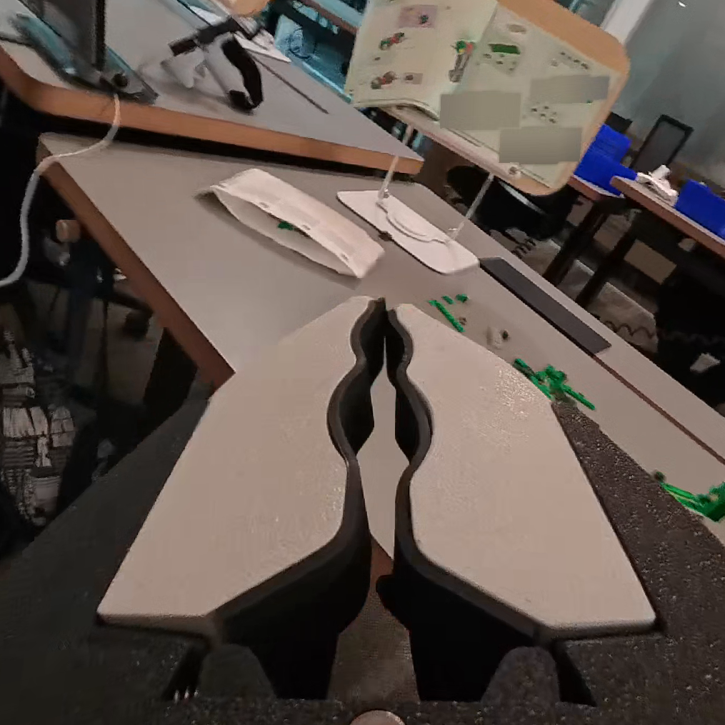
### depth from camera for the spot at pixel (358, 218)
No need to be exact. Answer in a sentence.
In camera coordinates, the spot at pixel (358, 218) has a depth of 0.88 m.

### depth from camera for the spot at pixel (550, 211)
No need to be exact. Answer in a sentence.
In camera coordinates, the spot at pixel (550, 211) has a depth of 2.66 m.

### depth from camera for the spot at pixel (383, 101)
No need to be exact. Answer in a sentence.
In camera coordinates, the spot at pixel (383, 101) has a depth of 0.79 m.

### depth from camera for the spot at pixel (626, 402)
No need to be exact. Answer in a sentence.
In camera coordinates, the spot at pixel (626, 402) has a depth of 0.79 m.

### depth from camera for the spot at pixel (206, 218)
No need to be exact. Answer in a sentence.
In camera coordinates, the spot at pixel (206, 218) has a depth of 0.67 m.

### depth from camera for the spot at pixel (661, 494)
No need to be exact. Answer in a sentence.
In camera coordinates, the spot at pixel (661, 494) has a depth of 0.08 m.

